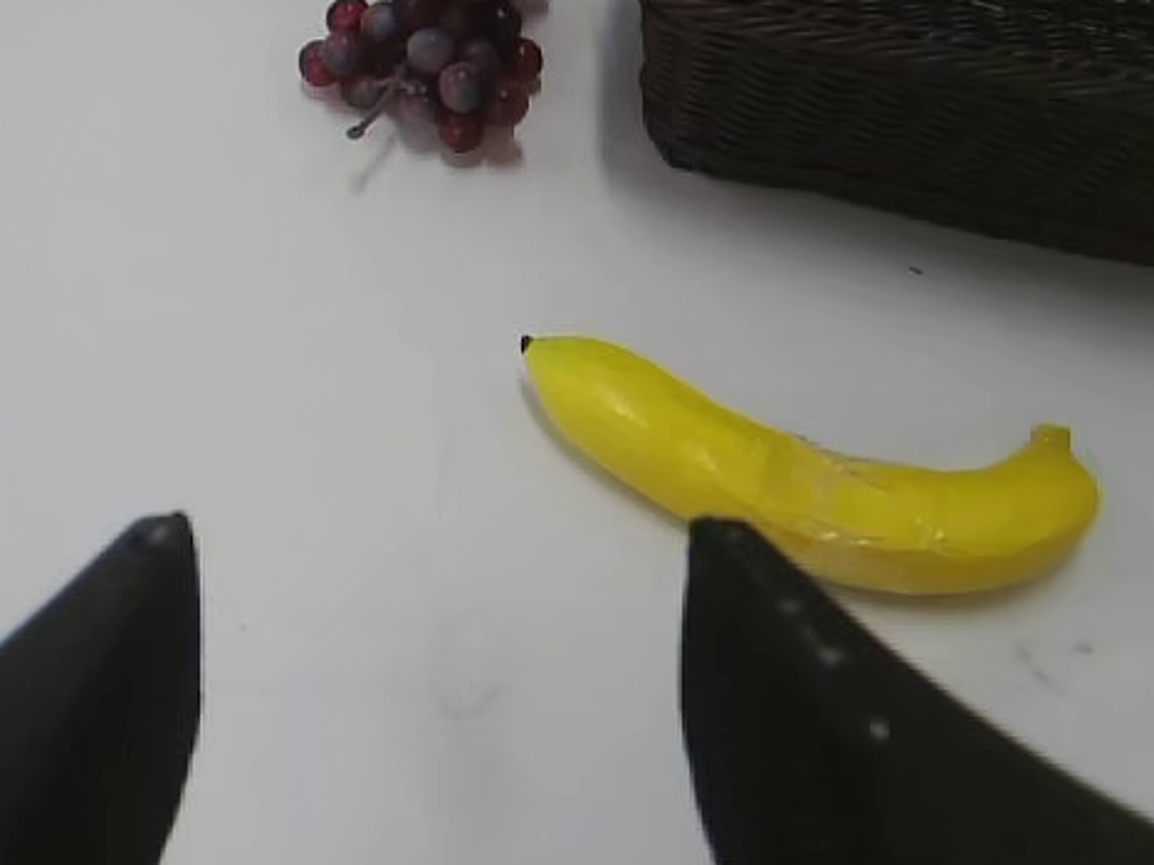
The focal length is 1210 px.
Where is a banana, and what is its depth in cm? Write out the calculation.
Location: (811, 480)
Edge pixels: (550, 431), (1085, 531)
Apparent size = √((1085 - 550)² + (531 - 431)²) = 544 px
Real size ≈ 15.8 cm
Depth = focal length · real size / apparent size = 1210 · 15.8 / 544 = 35.1 cm
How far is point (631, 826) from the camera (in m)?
0.317
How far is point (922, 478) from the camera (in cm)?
35.9
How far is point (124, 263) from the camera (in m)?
0.414
